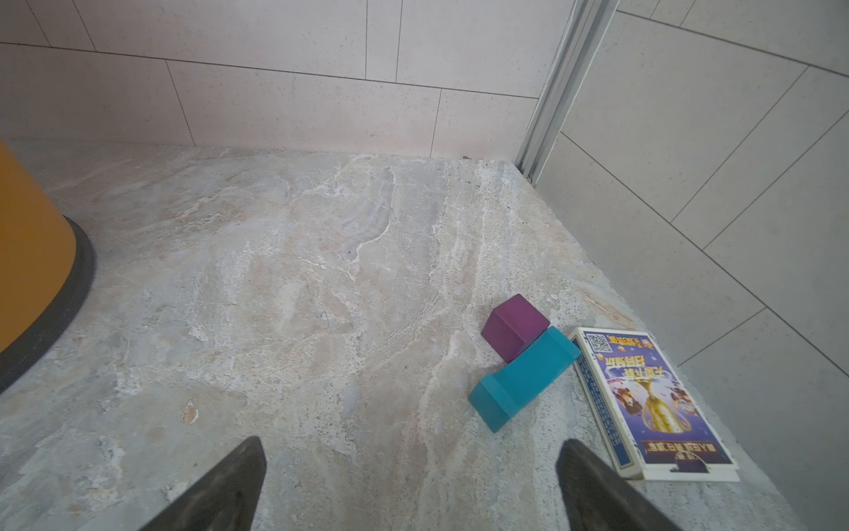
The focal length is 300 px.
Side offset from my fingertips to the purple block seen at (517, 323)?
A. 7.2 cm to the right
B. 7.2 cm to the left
A
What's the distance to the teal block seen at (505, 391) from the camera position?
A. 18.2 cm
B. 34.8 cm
A
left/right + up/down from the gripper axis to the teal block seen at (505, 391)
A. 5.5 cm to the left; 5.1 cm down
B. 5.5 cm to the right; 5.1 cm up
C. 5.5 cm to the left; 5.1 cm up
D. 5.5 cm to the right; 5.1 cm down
D
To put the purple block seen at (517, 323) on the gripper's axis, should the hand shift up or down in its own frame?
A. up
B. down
B
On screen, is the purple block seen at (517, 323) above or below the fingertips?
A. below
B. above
B
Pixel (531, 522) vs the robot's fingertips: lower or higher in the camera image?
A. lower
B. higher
A
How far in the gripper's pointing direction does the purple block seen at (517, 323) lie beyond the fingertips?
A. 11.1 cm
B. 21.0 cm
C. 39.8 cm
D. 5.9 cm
A
